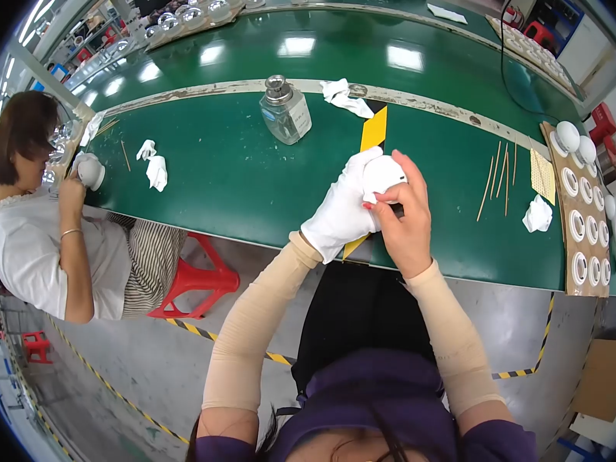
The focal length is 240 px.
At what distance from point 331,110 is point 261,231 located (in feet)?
0.80

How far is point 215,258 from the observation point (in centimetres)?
98.1

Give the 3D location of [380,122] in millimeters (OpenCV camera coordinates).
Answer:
(123, -189, 369)

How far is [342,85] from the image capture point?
38.0 cm

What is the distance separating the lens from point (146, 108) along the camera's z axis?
1.563 ft

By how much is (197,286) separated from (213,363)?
72.1 centimetres

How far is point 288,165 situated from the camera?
373 millimetres

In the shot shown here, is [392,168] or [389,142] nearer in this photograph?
[392,168]

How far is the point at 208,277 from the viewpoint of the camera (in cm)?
90.6

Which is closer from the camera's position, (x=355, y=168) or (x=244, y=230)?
(x=355, y=168)

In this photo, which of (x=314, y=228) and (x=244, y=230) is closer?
(x=314, y=228)

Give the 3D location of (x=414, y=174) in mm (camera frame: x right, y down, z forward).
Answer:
(125, -67, 256)

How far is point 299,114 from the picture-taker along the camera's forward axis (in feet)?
1.06

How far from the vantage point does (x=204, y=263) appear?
1210 millimetres

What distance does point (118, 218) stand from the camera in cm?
65.6

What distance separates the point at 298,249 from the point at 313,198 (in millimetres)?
100

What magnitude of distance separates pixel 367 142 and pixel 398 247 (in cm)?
19.7

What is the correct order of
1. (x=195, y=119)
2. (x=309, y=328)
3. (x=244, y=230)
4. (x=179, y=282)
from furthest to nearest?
(x=179, y=282), (x=309, y=328), (x=195, y=119), (x=244, y=230)

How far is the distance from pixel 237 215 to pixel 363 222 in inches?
7.86

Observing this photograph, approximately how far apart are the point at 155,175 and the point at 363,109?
0.42 m

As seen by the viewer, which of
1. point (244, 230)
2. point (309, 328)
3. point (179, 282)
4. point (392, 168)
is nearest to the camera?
point (392, 168)

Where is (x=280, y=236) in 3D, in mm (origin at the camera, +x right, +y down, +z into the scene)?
(-40, 8, 350)

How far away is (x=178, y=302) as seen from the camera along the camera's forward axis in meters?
1.11
